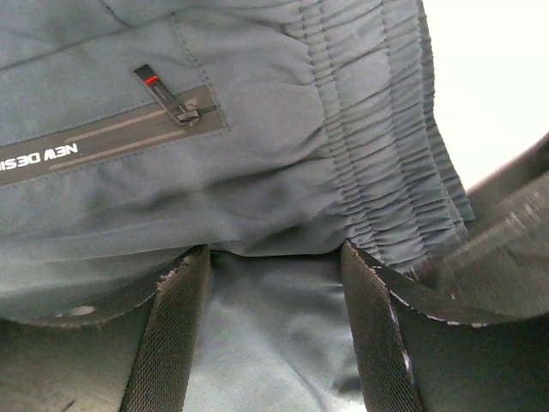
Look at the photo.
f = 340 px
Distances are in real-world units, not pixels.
Can you measure pixel [201, 299] to pixel [69, 44]?
around 11.3 cm
Can you measure pixel [243, 369] to pixel [483, 264]?
around 12.7 cm
Can you measure pixel [260, 275] to pixel [248, 272]?
around 0.6 cm
What's the depth of pixel [201, 299] in this frame?
around 13.7 cm
Pixel [260, 275] is less than 6 cm from camera, true? Write 1 for yes and 0 for no.
0
